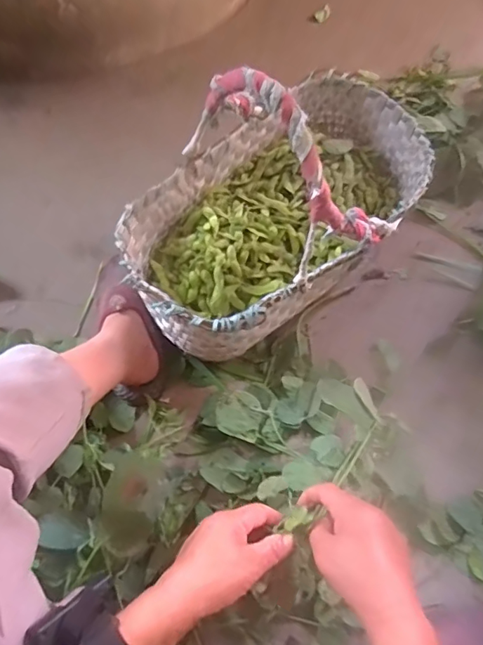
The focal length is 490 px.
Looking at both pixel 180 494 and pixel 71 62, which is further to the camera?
pixel 71 62

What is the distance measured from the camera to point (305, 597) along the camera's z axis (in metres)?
0.64

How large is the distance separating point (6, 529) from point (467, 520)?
0.57 m

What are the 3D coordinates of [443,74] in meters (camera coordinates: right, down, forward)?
(0.423, -0.518, 1.026)

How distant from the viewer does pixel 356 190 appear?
816 mm

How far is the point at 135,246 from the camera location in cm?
73.1

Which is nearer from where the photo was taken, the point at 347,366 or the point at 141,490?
the point at 141,490

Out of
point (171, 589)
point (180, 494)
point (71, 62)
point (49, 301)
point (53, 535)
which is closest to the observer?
point (171, 589)

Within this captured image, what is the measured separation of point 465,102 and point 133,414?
2.908ft

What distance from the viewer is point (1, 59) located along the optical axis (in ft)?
3.37

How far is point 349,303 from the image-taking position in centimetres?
82.0

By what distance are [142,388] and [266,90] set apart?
1.462ft

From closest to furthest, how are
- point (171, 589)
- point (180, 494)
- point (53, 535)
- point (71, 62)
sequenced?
1. point (171, 589)
2. point (53, 535)
3. point (180, 494)
4. point (71, 62)

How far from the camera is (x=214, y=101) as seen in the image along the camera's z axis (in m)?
0.60

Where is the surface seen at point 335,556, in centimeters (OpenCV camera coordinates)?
(7.8, 19.3, 40.3)

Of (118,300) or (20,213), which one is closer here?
(118,300)

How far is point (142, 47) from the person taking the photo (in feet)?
3.37

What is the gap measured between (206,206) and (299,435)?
36.8cm

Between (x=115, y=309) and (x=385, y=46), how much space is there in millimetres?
880

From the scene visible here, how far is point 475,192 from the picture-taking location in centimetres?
89.5

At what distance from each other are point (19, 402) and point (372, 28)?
1.13 meters

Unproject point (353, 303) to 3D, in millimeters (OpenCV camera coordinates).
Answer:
(187, -31, 819)

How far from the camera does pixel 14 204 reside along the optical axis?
2.994 ft
